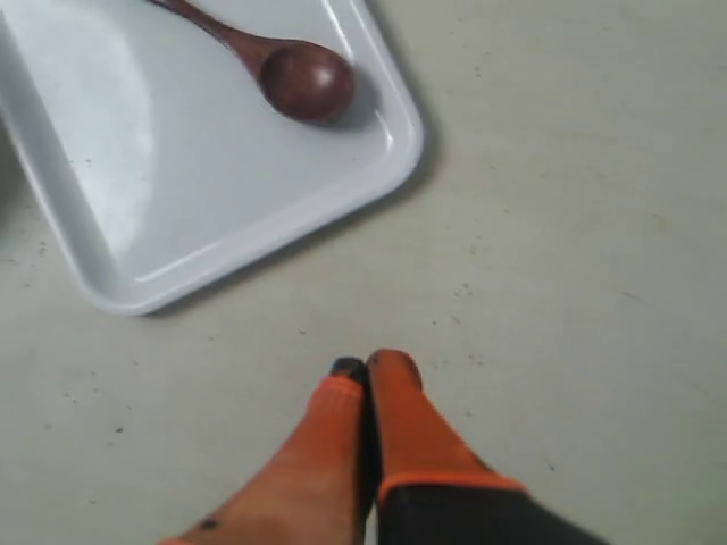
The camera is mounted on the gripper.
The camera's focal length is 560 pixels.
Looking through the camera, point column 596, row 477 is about 28.0 cm away.
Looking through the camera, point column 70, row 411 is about 30.6 cm away.
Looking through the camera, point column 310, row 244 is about 29.9 cm away.
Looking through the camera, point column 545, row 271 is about 28.7 cm away.
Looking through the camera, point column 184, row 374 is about 30.2 cm away.
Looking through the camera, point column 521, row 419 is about 28.4 cm away.
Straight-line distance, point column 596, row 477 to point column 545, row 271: 10.4 cm.
